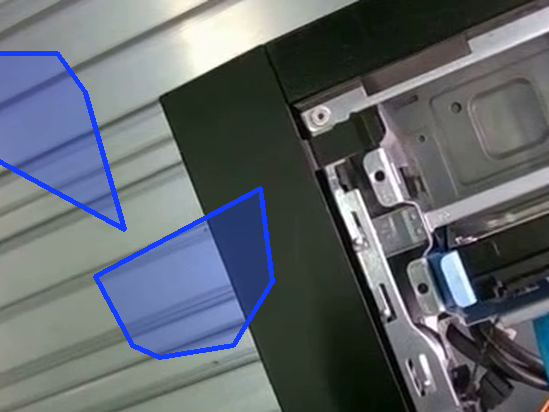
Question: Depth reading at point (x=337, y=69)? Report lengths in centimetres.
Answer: 16.6 cm.

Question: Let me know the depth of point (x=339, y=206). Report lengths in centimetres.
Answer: 17.3 cm.

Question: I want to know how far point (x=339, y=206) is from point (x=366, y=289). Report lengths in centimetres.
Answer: 2.5 cm.

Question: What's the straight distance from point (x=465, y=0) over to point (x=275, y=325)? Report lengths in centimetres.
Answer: 10.4 cm.

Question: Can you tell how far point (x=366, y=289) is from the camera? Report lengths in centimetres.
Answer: 17.4 cm.

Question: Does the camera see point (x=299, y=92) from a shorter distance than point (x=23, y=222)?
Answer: Yes.

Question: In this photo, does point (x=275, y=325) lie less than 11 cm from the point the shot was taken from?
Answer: No.

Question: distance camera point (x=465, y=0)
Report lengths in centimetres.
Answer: 15.5 cm.

